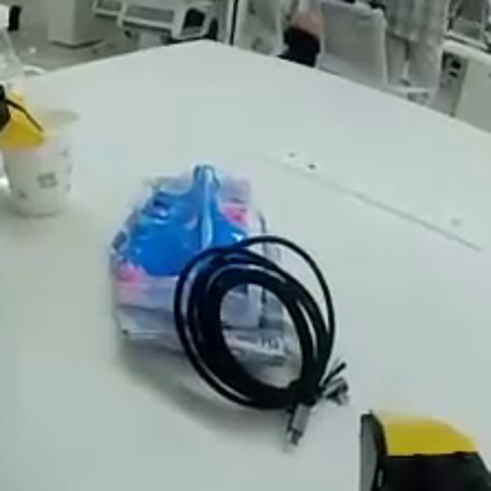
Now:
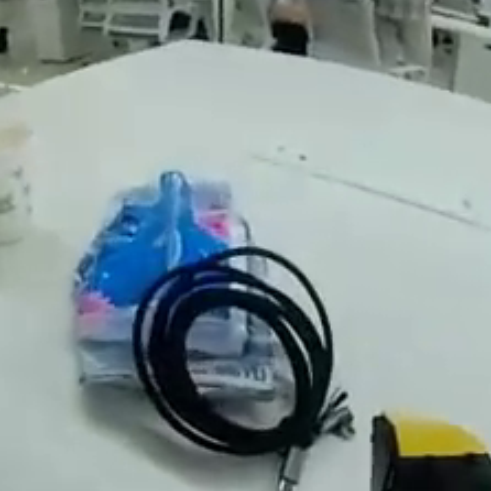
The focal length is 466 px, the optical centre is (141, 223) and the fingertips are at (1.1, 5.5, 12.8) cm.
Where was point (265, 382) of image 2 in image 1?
[277, 350]
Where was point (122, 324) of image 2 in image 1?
[157, 293]
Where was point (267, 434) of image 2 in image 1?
[279, 393]
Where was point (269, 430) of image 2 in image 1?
[281, 389]
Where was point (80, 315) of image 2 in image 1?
[119, 283]
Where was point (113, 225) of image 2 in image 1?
[145, 208]
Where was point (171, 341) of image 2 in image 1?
[209, 309]
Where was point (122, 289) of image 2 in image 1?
[155, 264]
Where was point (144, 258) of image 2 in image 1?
[175, 239]
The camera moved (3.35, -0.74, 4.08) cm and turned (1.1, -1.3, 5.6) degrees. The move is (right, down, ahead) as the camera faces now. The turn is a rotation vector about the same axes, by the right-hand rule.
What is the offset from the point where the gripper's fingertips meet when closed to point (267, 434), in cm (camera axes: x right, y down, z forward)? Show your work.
Match in image 1: (279, 393)
Lens distortion: too large to triangulate
Estimated depth ≈ 19.9 cm
Right of the camera ≈ 6.0 cm
Down from the camera ≈ 10.1 cm
Offset = (right, down, depth) − fingertips = (6.0, 10.1, 19.9) − (1.1, 5.5, 12.8) = (4.9, 4.6, 7.1) cm
Between the fingers? no
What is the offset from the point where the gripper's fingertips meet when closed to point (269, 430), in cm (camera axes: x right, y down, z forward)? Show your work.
Match in image 1: (281, 389)
Lens distortion: too large to triangulate
Estimated depth ≈ 20.3 cm
Right of the camera ≈ 6.2 cm
Down from the camera ≈ 10.0 cm
Offset = (right, down, depth) − fingertips = (6.2, 10.0, 20.3) − (1.1, 5.5, 12.8) = (5.1, 4.5, 7.5) cm
Between the fingers? no
